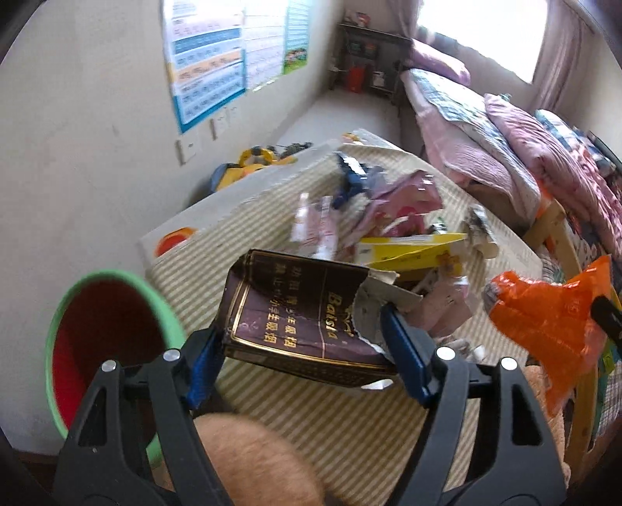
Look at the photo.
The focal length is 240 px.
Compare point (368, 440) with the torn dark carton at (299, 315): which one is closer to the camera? the torn dark carton at (299, 315)
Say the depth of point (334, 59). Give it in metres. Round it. 1.77 m
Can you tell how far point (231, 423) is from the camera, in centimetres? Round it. 15 cm
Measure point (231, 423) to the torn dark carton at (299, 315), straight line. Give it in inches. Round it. 6 in
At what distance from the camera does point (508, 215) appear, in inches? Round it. 17 in
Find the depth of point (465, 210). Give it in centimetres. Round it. 39 cm
